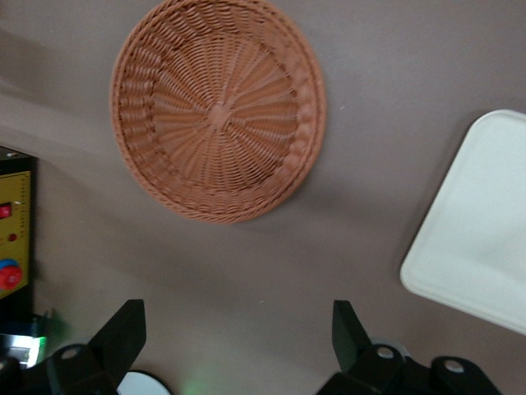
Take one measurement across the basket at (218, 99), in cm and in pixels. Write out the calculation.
Actual span ≈ 29.0 cm
Opposite edges: (112, 111), (325, 111)
Span in pixels = 325 - 112 = 213 px
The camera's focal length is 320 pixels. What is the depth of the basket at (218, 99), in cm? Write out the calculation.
Distance from the camera = focal length × actual span / span in pixels = 320 × 29.0 / 213 = 43.6 cm
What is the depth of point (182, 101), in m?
0.46
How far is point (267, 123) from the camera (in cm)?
44.3
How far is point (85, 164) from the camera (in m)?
0.54
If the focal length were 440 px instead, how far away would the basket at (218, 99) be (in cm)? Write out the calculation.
Distance from the camera = focal length × actual span / span in pixels = 440 × 29.0 / 213 = 59.9 cm
